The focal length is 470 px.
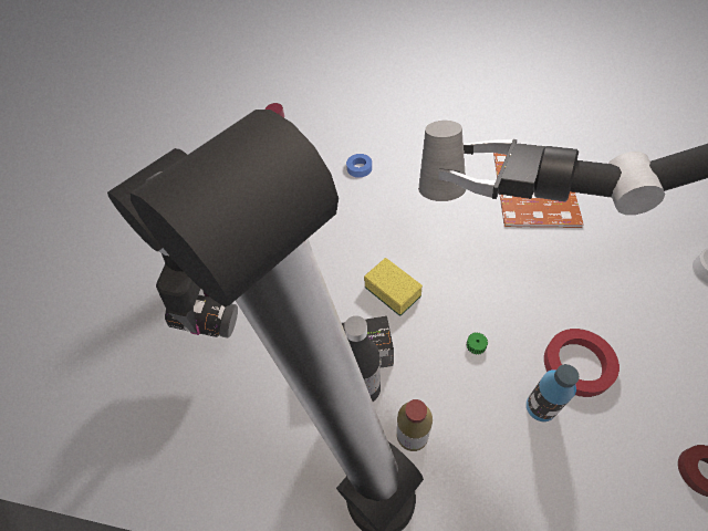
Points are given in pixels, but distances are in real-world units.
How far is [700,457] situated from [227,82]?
4.440ft

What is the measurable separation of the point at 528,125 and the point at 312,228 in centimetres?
105.7

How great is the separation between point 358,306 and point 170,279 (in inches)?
15.62

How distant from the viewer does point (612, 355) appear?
0.797 meters

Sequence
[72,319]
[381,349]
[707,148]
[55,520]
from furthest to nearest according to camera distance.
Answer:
[72,319]
[381,349]
[707,148]
[55,520]

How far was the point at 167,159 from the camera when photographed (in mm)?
494

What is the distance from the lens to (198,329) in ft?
2.443

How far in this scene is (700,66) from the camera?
49.61 inches

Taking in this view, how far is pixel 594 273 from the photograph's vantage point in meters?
0.918

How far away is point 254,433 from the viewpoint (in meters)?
0.783

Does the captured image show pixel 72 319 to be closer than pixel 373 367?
No

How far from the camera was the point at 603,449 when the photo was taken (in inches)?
29.01

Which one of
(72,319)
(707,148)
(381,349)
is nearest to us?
(707,148)

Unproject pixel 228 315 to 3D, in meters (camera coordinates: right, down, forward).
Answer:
(-0.199, 0.080, 0.751)

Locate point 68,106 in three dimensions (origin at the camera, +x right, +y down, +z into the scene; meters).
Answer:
(-0.801, -0.445, 1.328)

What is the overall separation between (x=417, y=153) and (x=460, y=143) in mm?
488

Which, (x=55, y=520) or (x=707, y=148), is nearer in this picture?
(x=55, y=520)

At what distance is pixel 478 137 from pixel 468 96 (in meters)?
0.161

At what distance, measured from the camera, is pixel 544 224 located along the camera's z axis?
981 millimetres

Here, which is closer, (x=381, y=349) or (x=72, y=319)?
(x=381, y=349)

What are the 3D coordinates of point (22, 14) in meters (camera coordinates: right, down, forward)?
(-1.152, -0.871, 1.648)

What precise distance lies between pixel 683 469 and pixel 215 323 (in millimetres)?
739

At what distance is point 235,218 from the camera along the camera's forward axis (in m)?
0.231
